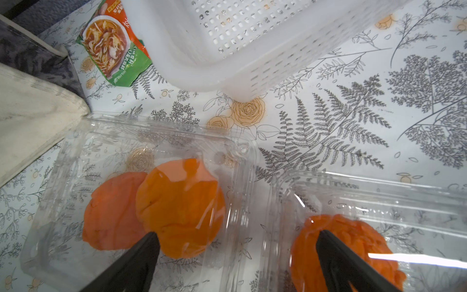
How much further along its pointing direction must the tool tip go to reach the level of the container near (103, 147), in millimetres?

The container near (103, 147) is 133 mm ahead.

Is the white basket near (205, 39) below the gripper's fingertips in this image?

No.

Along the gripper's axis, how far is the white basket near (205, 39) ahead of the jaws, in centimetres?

19.2 cm or so.

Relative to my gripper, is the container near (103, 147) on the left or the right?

Looks like left.

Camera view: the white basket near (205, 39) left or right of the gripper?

Hmm, left.

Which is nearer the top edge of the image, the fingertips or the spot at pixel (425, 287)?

The fingertips are closer to the top edge than the spot at pixel (425, 287).

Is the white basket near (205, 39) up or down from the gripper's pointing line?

Move the gripper up.

